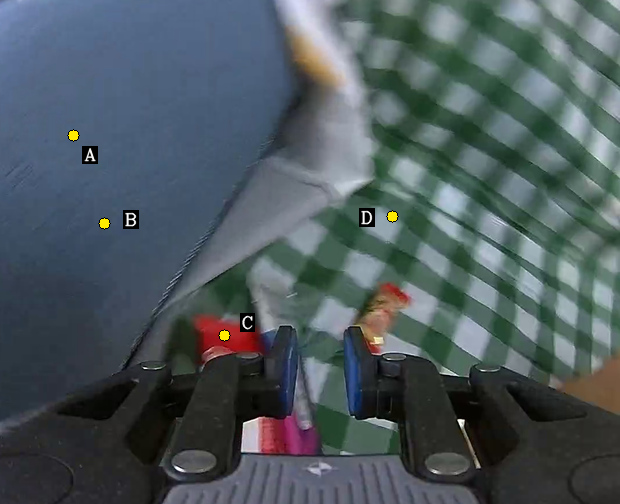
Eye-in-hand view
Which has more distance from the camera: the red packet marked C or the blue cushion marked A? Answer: Of the pair the blue cushion marked A and the red packet marked C, the one farther out is the red packet.
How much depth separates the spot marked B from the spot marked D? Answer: Relative to the spot marked B, the spot marked D is further back by 25.4 centimetres.
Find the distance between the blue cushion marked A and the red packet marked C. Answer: distance from the blue cushion marked A to the red packet marked C is roughly 16.6 centimetres
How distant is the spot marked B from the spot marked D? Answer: distance from the spot marked D to the spot marked B is roughly 29.9 centimetres
